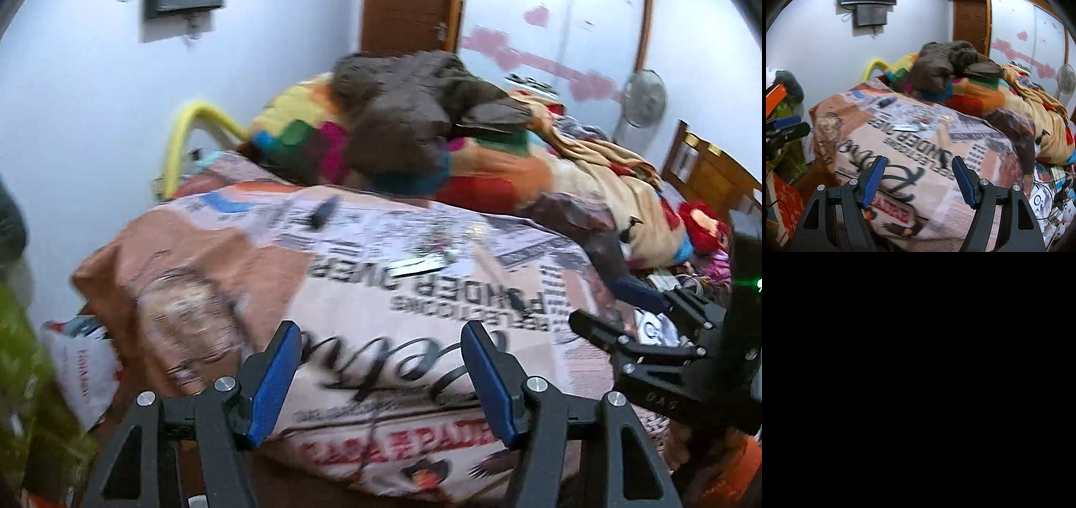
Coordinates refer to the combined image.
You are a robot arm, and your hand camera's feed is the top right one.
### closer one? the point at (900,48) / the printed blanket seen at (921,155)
The printed blanket seen at (921,155).

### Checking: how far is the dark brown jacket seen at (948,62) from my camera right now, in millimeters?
433 millimeters.

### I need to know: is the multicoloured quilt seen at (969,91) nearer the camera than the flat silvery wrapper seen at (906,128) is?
No.

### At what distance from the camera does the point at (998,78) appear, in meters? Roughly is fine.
0.45 meters.

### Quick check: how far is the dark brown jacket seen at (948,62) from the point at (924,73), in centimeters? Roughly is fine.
12 centimeters.

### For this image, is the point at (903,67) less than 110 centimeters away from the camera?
Yes.

